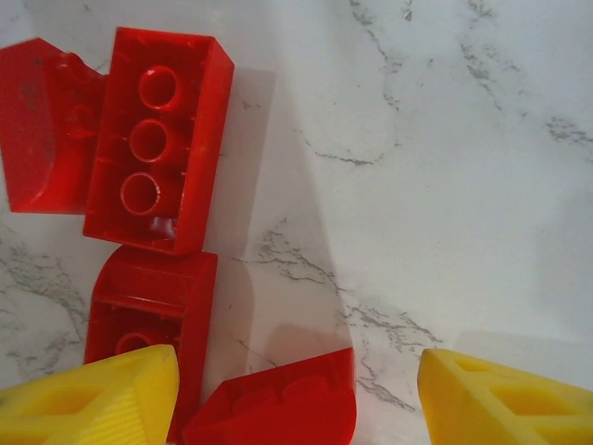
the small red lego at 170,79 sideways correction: Left: 39 millimetres.
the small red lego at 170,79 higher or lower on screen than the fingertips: Higher.
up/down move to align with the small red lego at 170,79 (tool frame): Up: 66 millimetres.
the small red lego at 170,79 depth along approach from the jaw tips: 46 millimetres.
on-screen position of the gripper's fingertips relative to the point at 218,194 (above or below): Below.
